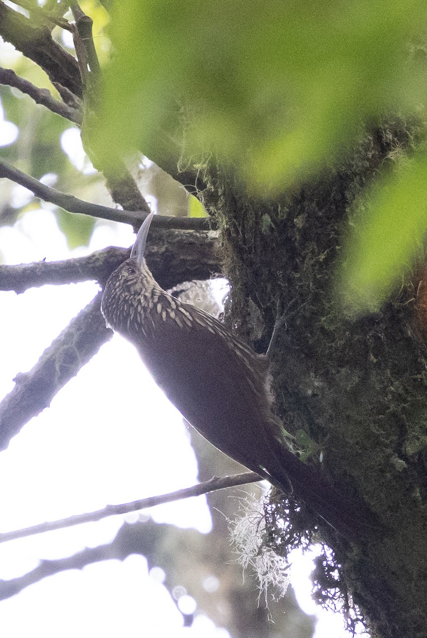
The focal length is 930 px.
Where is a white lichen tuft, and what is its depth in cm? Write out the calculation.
Location: (259, 550)
Edges: (241, 501), (277, 597)
Size in pixels = sqrt((277 - 241)^2 + (597 - 501)^2) = 103 px
Actual size ≈ 5.9 cm
Depth = focal length * actual size / size in pixels = 930 * 5.9 / 103 = 53.3 cm
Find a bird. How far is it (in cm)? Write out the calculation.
Location: (216, 382)
Edges: (116, 269), (351, 537)
Size in pixels = sqrt((351 - 116)^2 + (537 - 269)^2) = 356 px
Actual size ≈ 18.0 cm
Depth = focal length * actual size / size in pixels = 930 * 18.0 / 356 = 47.0 cm
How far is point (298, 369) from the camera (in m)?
0.413
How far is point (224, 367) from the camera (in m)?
0.467
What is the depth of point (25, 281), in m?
0.483
